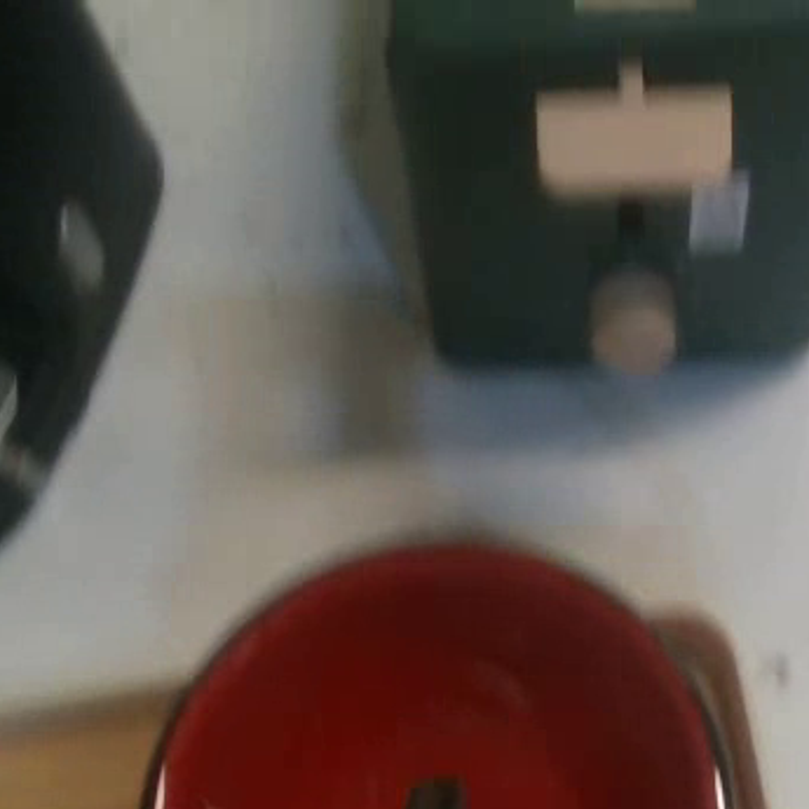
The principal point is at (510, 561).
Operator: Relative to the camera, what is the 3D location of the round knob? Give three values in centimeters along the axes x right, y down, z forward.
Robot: (3.8, -8.2, 44.4)
